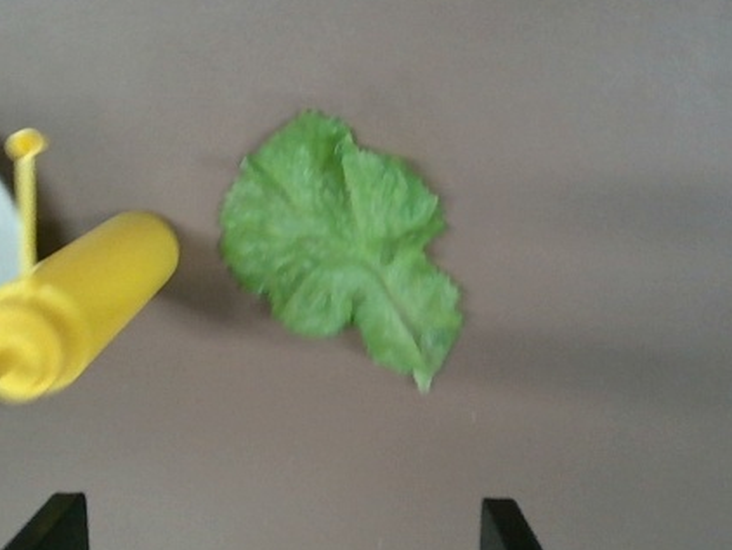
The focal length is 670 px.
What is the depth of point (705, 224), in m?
0.364
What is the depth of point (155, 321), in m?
0.408
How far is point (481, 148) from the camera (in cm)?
36.3
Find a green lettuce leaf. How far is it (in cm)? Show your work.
Position in the image: (332, 222)
Edge pixels: (233, 184), (458, 297)
Size in the image = √((458 - 233)² + (297 - 184)²) = 252 px
True size ≈ 14.1 cm
Depth = focal length · true size / size in the image = 670 · 14.1 / 252 = 37.5 cm
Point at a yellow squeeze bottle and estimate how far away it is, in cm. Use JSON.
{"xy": [42, 325], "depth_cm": 25.1}
